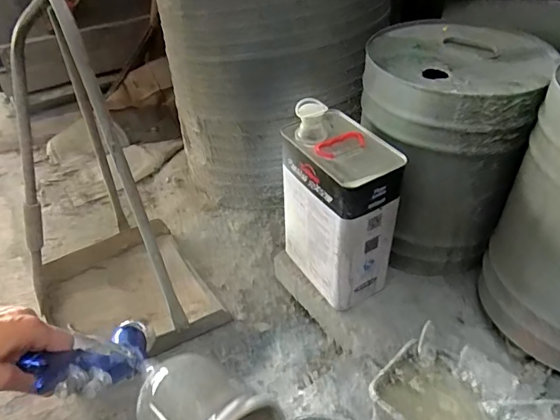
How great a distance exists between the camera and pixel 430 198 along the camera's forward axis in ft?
2.182

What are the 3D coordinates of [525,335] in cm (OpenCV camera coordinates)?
(32.1, 16.3, 61.8)

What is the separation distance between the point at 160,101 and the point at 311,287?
989 mm

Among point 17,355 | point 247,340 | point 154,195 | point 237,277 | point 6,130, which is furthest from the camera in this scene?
point 6,130

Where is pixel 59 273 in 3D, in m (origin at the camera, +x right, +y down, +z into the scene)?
(-0.420, 0.121, 0.869)

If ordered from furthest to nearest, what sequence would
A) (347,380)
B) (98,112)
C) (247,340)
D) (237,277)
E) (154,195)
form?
(154,195) > (237,277) > (247,340) > (347,380) > (98,112)

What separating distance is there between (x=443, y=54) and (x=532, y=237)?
0.276 m

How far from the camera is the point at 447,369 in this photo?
0.520 meters

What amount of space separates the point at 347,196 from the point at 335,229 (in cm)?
6.6

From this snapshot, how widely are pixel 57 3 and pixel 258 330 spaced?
1.868 feet

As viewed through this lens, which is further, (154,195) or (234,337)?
(154,195)

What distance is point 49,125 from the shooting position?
145.8 centimetres

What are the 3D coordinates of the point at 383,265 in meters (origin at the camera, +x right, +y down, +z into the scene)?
(0.159, 0.085, 0.713)

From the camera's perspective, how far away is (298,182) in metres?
0.658

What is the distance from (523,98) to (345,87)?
0.346 meters

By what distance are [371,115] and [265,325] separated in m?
0.398

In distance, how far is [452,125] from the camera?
0.577m

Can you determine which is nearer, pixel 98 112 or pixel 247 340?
pixel 98 112

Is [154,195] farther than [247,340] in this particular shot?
Yes

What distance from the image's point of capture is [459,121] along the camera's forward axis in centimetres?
57.1

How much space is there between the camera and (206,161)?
96.2 cm

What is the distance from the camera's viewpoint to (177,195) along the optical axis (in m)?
1.076

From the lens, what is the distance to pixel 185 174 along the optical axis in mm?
1172
